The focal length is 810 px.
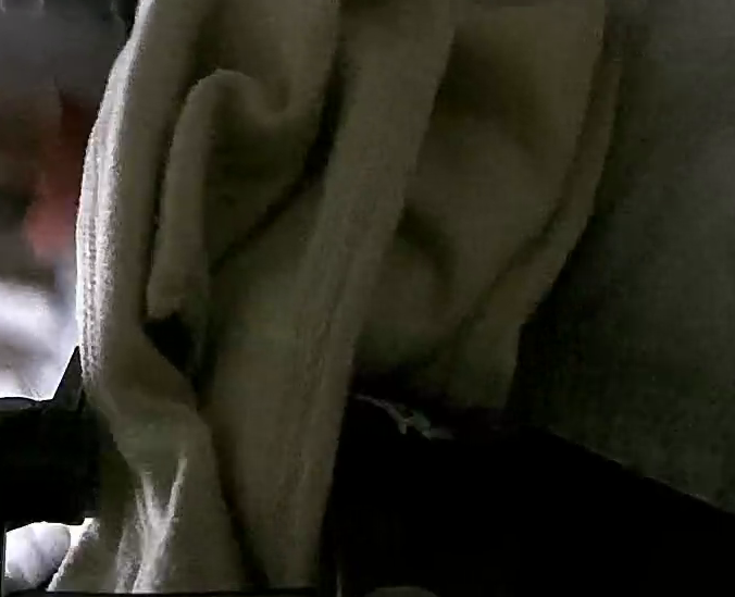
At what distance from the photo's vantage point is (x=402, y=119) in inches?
3.47

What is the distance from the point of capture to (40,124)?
1.22 m

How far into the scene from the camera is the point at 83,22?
43.53 inches

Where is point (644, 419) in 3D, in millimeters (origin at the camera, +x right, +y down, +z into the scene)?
(48, 21, 133)

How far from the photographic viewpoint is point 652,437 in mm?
130

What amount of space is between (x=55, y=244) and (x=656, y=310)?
1072 mm

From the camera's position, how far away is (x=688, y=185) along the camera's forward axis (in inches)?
5.05

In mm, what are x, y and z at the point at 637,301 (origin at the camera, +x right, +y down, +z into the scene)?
(48, 2, 137)

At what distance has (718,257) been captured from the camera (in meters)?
0.12

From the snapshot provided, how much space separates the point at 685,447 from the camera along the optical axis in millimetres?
124

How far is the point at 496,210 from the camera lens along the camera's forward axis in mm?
111

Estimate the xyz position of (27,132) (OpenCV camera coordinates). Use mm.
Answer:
(-557, -272, 1225)

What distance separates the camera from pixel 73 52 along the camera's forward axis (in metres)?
1.16
